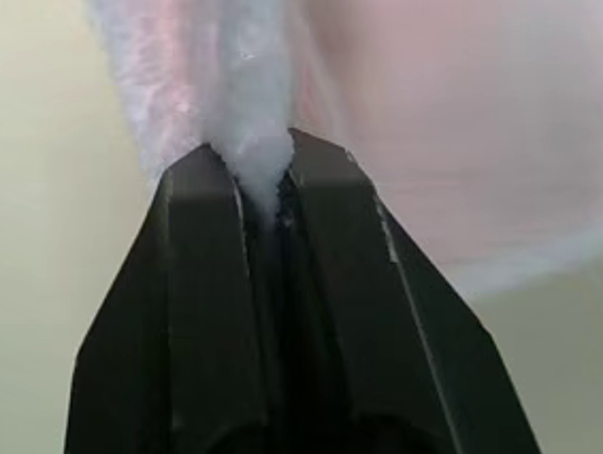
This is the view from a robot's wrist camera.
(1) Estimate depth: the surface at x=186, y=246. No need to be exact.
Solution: 70 mm
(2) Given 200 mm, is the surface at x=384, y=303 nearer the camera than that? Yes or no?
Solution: Yes
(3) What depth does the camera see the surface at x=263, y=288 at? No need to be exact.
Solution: 75 mm
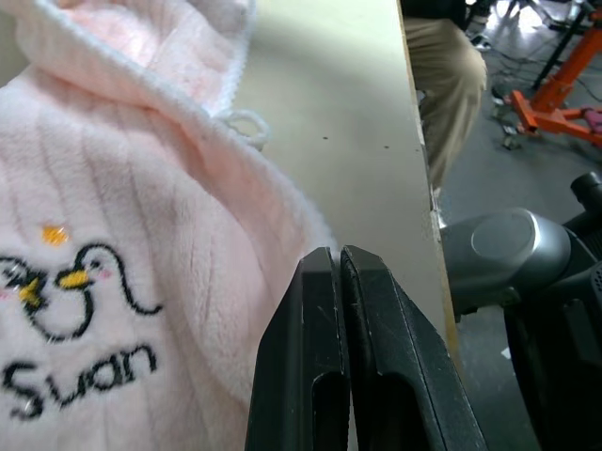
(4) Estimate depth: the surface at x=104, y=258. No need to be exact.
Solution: 124 mm
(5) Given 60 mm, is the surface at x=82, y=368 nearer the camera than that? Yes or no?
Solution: No
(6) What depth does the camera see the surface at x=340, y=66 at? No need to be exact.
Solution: 289 mm
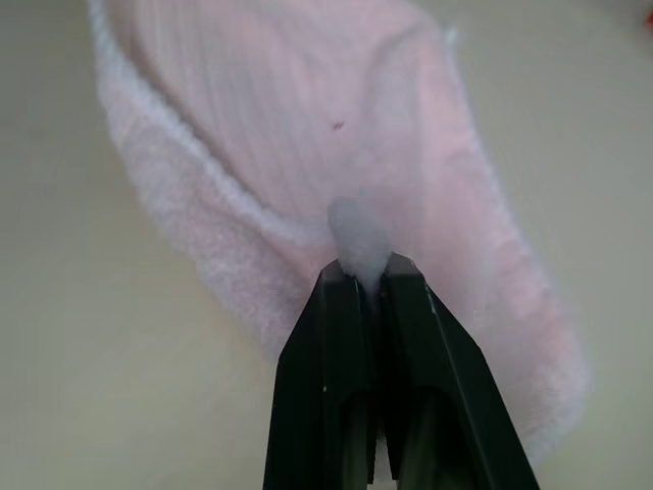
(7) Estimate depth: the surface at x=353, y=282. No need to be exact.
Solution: 75 mm
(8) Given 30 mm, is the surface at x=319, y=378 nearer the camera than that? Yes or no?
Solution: No
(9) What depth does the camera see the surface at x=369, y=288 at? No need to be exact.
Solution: 77 mm
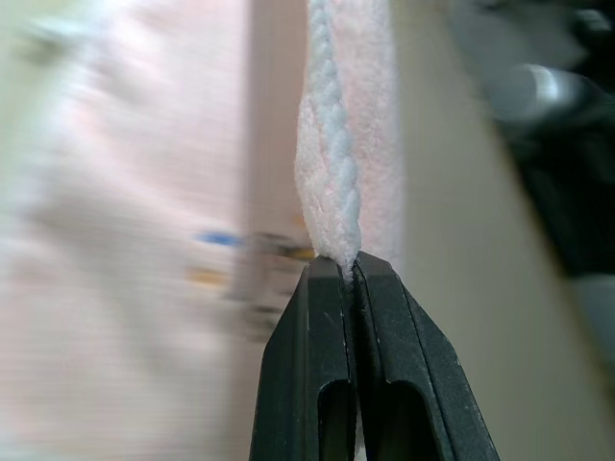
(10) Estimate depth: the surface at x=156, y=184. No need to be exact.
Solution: 164 mm
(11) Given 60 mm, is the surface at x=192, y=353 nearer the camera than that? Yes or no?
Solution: No
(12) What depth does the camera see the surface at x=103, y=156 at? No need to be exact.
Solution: 171 mm
